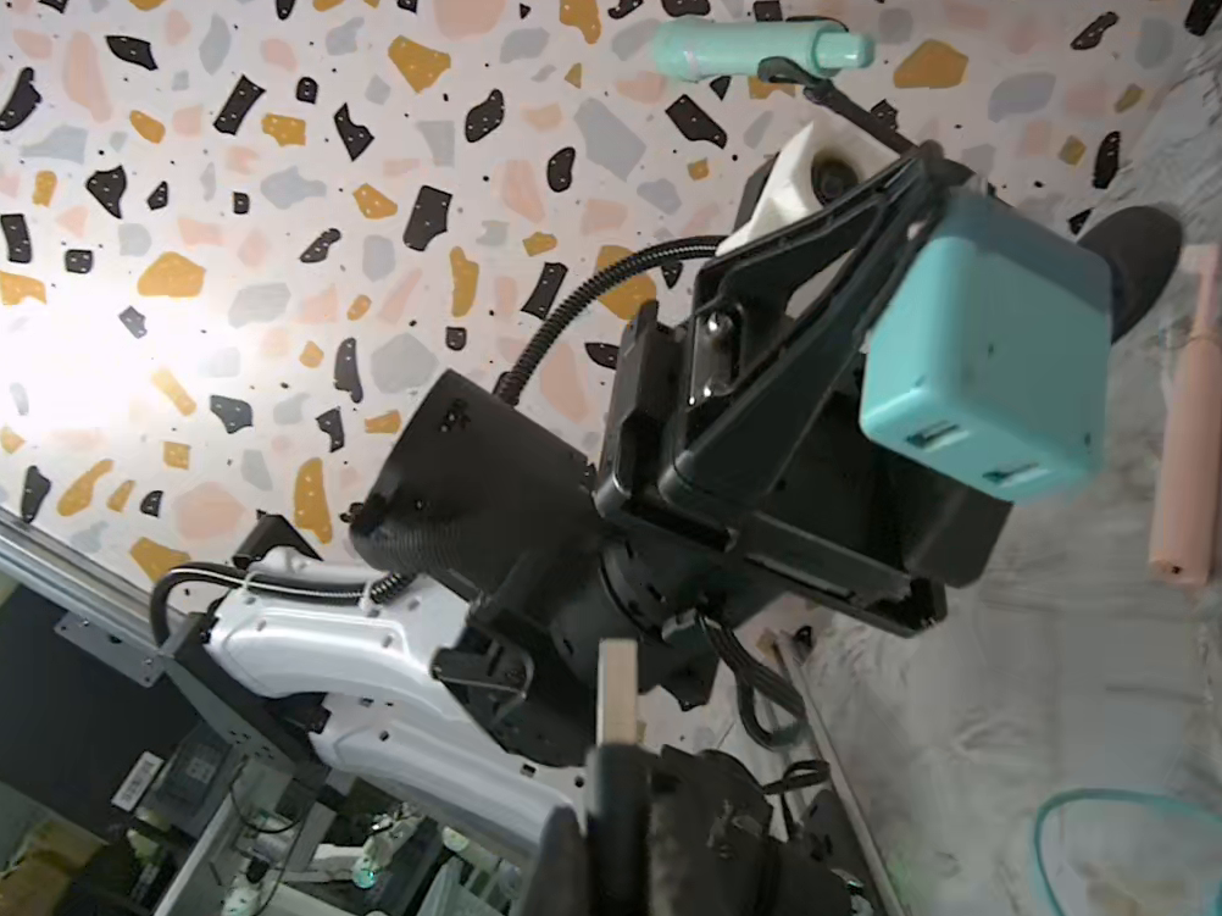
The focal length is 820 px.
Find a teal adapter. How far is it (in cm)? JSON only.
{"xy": [987, 361], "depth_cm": 14.5}
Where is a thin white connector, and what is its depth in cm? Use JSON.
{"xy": [615, 684], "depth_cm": 10.2}
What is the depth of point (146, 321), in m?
0.758
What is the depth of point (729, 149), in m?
0.731
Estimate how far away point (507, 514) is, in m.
0.260
